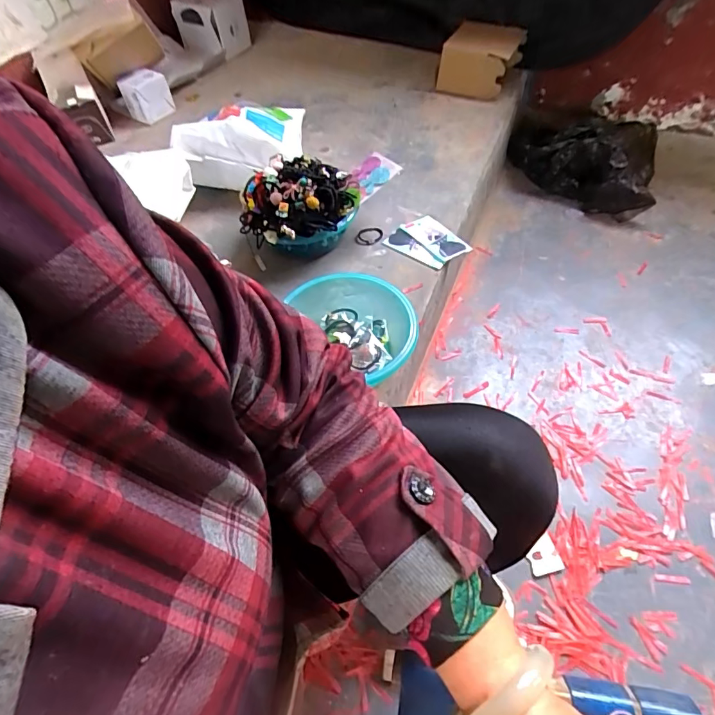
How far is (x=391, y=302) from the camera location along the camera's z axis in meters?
0.758

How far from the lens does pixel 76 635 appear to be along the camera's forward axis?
16.0cm

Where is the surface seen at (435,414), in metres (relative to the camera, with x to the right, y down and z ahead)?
(0.066, 0.048, 0.374)

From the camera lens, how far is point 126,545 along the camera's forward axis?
184 millimetres

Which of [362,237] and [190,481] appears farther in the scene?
[362,237]

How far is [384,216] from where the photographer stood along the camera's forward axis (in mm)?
984

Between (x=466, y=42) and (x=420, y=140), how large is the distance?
329 millimetres

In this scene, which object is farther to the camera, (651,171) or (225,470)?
(651,171)

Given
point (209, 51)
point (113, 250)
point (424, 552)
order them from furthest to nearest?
point (209, 51) → point (424, 552) → point (113, 250)

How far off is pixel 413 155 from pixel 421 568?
1.055m

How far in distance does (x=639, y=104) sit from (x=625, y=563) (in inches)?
51.71

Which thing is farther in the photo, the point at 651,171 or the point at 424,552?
the point at 651,171

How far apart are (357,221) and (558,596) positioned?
0.774 metres

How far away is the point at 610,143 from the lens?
3.584ft

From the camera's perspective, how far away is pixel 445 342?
100.6 cm

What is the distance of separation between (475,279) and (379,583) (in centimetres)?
94.9

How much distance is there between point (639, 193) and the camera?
3.705 feet

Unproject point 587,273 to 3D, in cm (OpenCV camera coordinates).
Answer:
(55.7, -20.3, 107.6)

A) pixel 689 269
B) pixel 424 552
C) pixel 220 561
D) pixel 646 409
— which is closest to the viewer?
pixel 220 561

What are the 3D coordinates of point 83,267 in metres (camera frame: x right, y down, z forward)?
(-0.102, -0.033, 0.165)

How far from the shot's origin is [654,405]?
2.854 ft

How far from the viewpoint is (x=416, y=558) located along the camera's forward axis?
25.9cm

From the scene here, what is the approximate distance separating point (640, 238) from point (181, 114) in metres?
1.402
